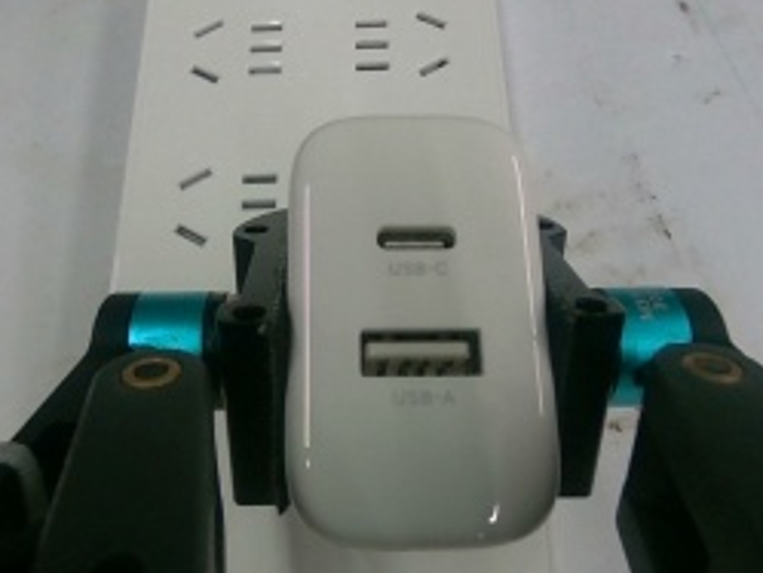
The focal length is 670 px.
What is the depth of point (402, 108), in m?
0.151
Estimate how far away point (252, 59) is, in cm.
15.9
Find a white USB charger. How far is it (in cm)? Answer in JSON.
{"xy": [421, 335], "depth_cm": 9.0}
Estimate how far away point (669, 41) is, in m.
0.192
